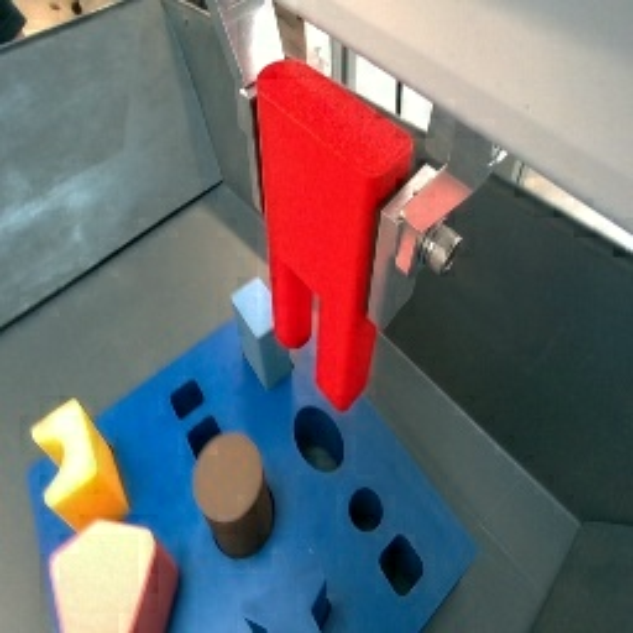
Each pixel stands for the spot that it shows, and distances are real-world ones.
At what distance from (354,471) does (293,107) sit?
0.206 metres

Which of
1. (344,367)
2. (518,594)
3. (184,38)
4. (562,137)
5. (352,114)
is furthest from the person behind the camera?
(184,38)

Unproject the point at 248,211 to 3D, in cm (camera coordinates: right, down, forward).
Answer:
(-7.9, -10.3, 50.3)

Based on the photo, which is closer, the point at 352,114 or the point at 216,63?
the point at 352,114

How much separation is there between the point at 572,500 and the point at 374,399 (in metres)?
0.163

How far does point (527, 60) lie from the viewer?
0.201ft

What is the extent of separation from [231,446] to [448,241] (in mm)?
171

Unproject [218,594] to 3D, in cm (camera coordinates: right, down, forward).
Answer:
(-5.6, 12.9, 23.6)

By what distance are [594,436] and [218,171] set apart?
0.472m

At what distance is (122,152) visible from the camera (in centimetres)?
48.3

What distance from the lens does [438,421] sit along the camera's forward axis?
342mm

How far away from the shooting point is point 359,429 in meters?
0.287

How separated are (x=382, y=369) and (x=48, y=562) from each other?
0.283 meters

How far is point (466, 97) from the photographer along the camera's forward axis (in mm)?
71

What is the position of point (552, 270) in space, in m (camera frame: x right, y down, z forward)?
(0.166, -0.024, 0.262)

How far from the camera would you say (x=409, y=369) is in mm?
371

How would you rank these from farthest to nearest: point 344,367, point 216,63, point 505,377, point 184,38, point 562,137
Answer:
point 184,38
point 216,63
point 505,377
point 344,367
point 562,137

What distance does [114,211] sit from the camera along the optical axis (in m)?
0.474

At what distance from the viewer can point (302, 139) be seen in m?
0.114

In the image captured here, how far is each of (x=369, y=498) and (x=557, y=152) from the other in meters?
0.238

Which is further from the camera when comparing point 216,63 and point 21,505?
point 216,63

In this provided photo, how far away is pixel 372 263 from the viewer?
120 mm
